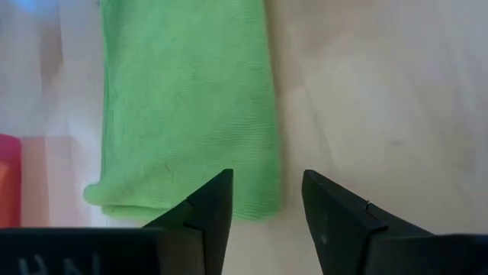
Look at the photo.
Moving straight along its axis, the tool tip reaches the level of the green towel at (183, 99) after 8 centimetres.
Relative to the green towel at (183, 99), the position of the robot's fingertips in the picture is lower.
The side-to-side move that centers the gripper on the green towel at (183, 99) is 6 centimetres to the left.
